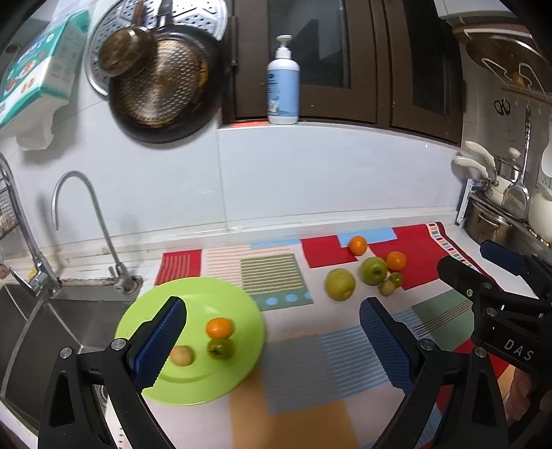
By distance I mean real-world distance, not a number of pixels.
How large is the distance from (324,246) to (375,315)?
36.3 cm

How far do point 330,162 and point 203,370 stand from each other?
1.373 ft

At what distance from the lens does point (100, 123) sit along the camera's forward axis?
28.9 centimetres

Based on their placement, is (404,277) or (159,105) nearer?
(159,105)

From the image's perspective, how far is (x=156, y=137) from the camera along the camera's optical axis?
0.320 m

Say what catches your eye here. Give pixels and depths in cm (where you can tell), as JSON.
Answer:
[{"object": "small green fruit", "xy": [221, 348], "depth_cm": 22.3}, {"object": "round lime-green plate", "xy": [211, 380], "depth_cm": 19.5}, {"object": "green plate", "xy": [240, 309], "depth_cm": 29.6}, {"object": "steel sink", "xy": [23, 327]}]

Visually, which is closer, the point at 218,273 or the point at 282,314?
the point at 282,314

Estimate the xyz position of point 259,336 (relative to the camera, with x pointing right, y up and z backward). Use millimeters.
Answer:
(-21, -141, -250)

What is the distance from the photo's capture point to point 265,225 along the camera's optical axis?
1.509 feet

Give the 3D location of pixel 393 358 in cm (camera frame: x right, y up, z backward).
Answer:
(4.8, -5.2, -6.6)

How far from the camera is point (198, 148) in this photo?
0.365 metres

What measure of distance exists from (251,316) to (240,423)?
0.488 ft

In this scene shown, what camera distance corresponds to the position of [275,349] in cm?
25.0

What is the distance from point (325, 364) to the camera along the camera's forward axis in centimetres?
22.7

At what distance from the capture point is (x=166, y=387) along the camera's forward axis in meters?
0.176

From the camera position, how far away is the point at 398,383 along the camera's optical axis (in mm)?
57

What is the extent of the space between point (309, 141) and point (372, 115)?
0.689 feet
